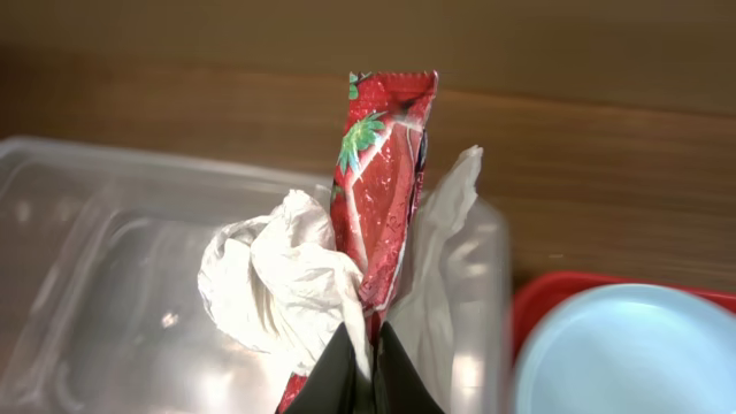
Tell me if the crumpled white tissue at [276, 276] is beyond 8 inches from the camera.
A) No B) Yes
A)
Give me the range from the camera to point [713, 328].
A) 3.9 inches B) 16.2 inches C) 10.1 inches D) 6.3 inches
C)
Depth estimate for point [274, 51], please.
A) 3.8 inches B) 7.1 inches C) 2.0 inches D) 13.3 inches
D)
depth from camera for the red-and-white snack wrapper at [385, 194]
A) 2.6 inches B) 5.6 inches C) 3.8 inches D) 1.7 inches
C)
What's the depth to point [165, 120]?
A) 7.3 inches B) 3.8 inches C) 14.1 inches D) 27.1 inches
C)
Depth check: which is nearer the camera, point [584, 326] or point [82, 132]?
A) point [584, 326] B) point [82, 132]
A)
